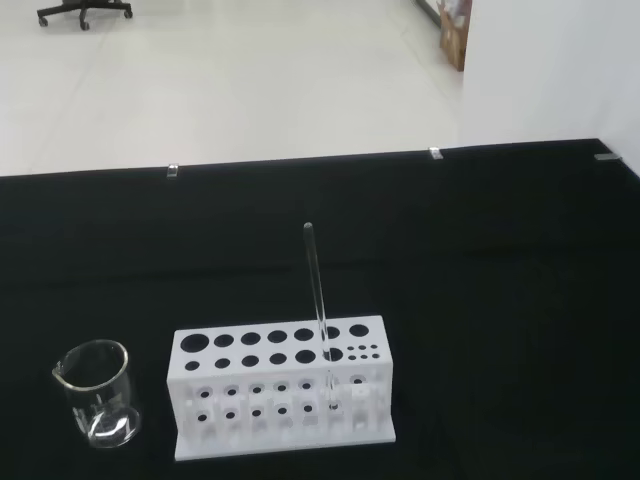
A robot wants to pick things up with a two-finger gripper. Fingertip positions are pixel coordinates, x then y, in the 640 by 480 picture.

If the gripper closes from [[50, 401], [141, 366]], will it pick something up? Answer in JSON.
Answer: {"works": true}

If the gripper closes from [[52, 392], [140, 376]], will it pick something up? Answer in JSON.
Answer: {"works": true}

